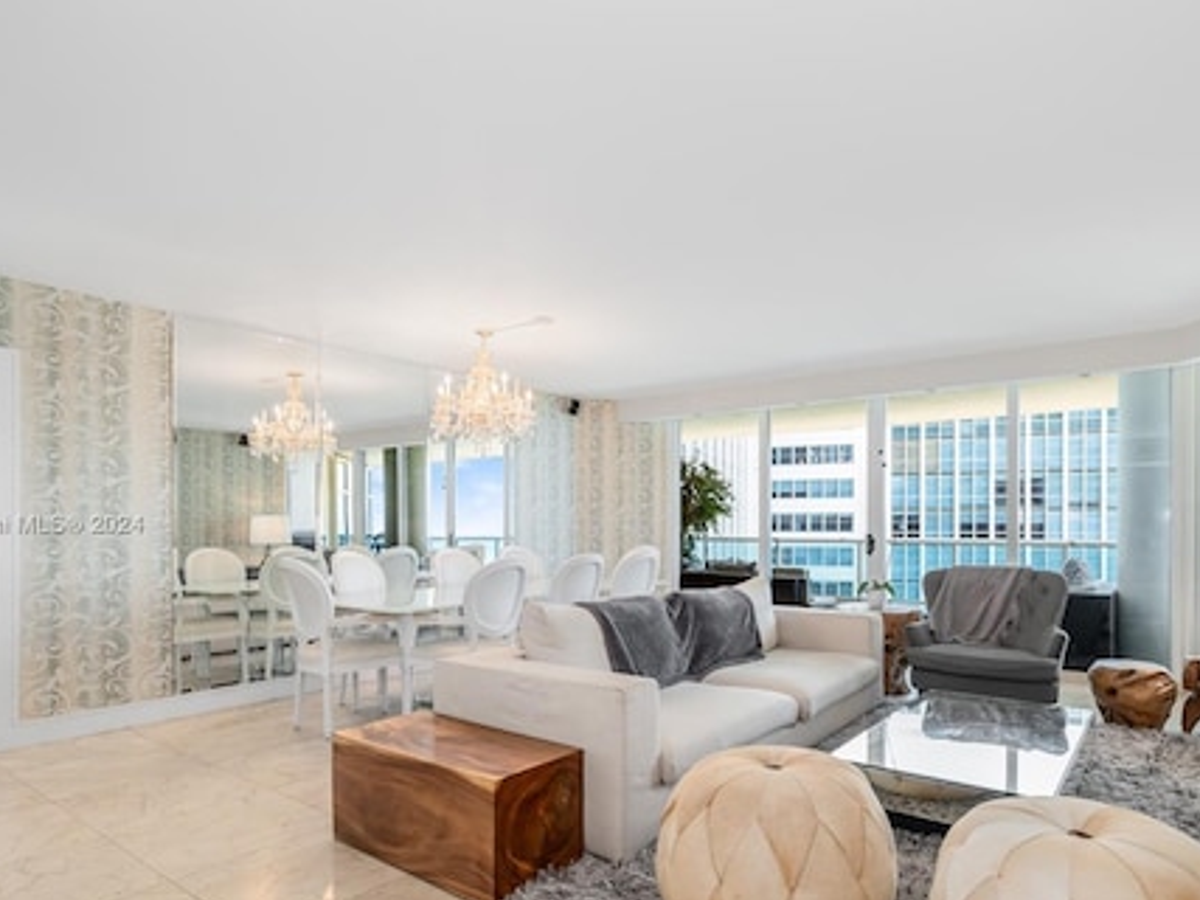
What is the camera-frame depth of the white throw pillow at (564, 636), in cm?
301.8
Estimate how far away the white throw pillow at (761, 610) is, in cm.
414.5
